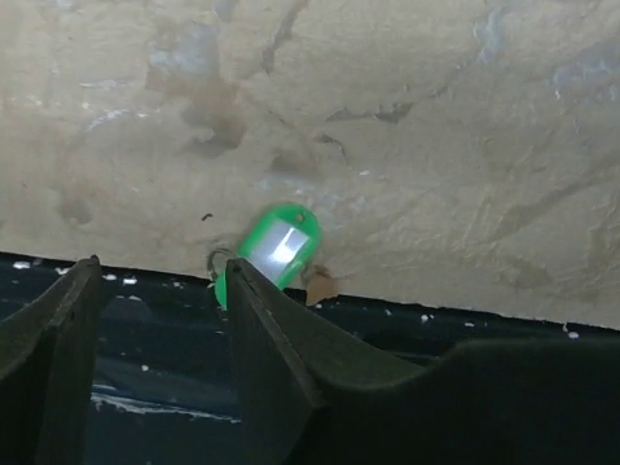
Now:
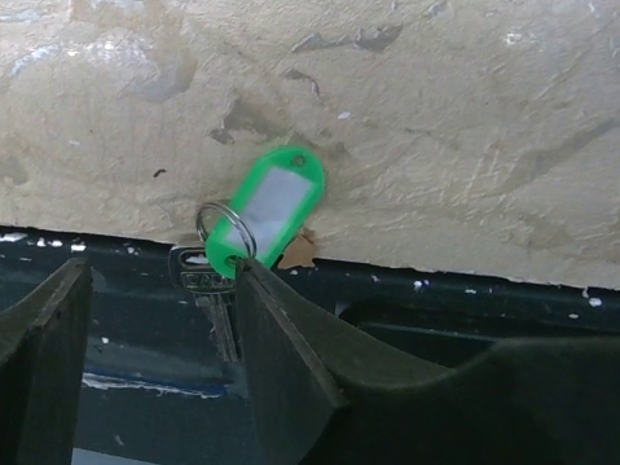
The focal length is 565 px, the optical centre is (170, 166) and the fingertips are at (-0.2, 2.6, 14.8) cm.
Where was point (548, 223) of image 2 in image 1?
[531, 266]
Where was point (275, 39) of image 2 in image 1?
[311, 110]
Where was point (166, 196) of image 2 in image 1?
[211, 237]
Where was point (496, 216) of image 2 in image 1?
[489, 260]
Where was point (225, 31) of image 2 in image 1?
[271, 103]
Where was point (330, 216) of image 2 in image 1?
[351, 258]
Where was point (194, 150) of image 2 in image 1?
[238, 199]
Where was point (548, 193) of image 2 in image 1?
[530, 241]
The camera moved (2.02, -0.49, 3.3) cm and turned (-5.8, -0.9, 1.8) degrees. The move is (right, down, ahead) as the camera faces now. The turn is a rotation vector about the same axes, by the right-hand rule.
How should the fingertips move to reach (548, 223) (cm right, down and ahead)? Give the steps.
In image 1: (531, 266)
Lens distortion: small
Corrected for the turn = (531, 266) rotated by (5.8, 0.9, -1.8) degrees = (541, 197)
Disparity in y = 197 − 223 = -26 px
Pixels from centre = 197 − 166 = 31 px
Depth = (focal length × move down − pixels from centre × move ahead) / disparity = (565 × (-0.49) − 31 × 3.3) / (-26) = (-276.85 − 102.3) / (-26) = -379.15 / (-26) = 14.6 cm
Right of the camera = (x − centre x) × depth / focal length = (548 − 170) × 14.6 / 565 = 9.8 cm
Down from the camera = (y − centre y) × depth / focal length = (223 − 166) × 14.6 / 565 = 1.5 cm
Offset = (right, down, depth) − fingertips = (9.8, 1.5, 14.6) − (-0.2, 2.6, 14.8) = (10.0, -1.1, -0.2) cm
Between the fingers? no
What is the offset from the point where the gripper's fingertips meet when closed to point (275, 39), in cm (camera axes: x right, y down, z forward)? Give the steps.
In image 1: (311, 110)
Lens distortion: small
Corrected for the turn = (311, 110) rotated by (5.8, 0.9, -1.8) degrees = (320, 46)
Disparity in x = 320 − 275 = 45 px
Pixels from centre = 320 − 170 = 150 px
Depth = (focal length × move right − pixels from centre × move ahead) / disparity = (565 × 2.02 − 150 × 3.3) / 45 = (1141.3 − 495) / 45 = 646.3 / 45 = 14.4 cm
Right of the camera = (x − centre x) × depth / focal length = (275 − 170) × 14.4 / 565 = 2.7 cm
Down from the camera = (y − centre y) × depth / focal length = (39 − 166) × 14.4 / 565 = -3.2 cm
Offset = (right, down, depth) − fingertips = (2.7, -3.2, 14.4) − (-0.2, 2.6, 14.8) = (2.9, -5.8, -0.4) cm
Between the fingers? no
